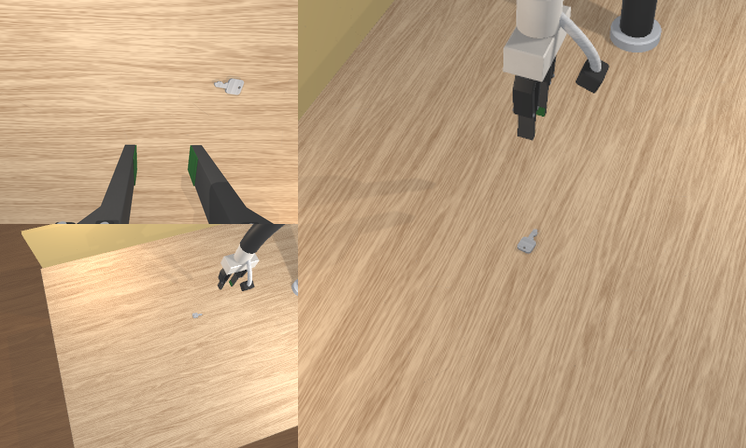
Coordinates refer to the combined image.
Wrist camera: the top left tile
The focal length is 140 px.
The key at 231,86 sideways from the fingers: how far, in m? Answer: right by 0.109 meters
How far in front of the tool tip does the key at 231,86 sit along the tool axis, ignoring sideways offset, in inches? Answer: ~4.6 inches
